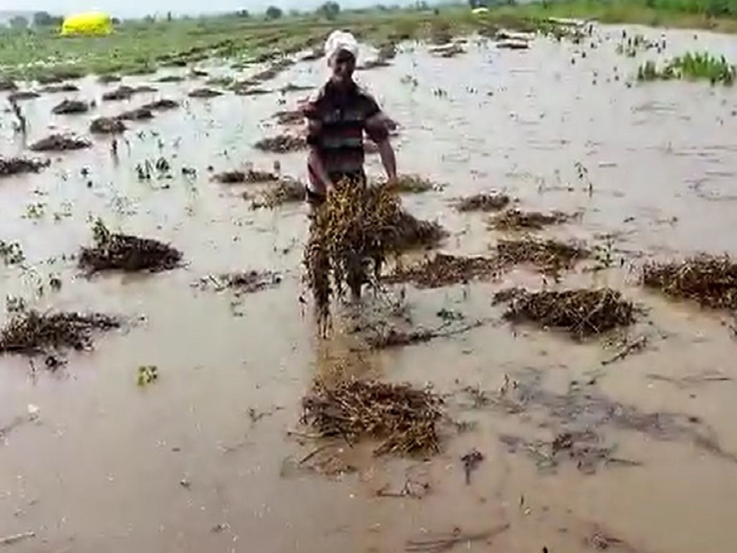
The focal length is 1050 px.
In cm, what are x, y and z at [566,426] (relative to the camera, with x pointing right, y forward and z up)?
(103, 542, -77)

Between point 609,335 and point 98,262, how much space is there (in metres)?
4.39

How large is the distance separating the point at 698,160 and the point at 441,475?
26.4 ft

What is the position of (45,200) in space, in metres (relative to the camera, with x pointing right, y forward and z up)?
(-3.61, 11.70, 0.86)

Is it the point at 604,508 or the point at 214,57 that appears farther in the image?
the point at 214,57

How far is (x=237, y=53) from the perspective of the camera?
30094 mm

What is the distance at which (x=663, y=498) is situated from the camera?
186 inches

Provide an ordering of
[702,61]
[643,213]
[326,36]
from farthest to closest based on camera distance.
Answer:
[326,36] → [702,61] → [643,213]

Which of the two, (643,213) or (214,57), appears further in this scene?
(214,57)

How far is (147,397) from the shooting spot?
6.18 meters

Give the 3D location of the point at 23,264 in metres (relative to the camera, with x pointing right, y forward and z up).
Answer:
(-2.99, 9.04, 0.10)

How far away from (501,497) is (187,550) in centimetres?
143

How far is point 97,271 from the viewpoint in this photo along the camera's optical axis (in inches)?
343

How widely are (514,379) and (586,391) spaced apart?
44 cm

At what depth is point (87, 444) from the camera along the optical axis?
5590 millimetres

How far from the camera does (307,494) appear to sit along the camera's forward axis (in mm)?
4926

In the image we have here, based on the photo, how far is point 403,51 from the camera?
28.0m

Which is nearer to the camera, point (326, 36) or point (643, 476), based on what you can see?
point (643, 476)

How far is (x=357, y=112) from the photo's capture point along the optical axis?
6.99 metres

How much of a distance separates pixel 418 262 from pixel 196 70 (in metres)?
18.3

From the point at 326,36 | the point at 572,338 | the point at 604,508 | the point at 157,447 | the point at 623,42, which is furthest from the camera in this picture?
the point at 326,36

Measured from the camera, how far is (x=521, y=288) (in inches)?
299

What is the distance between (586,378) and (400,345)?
1.25 meters
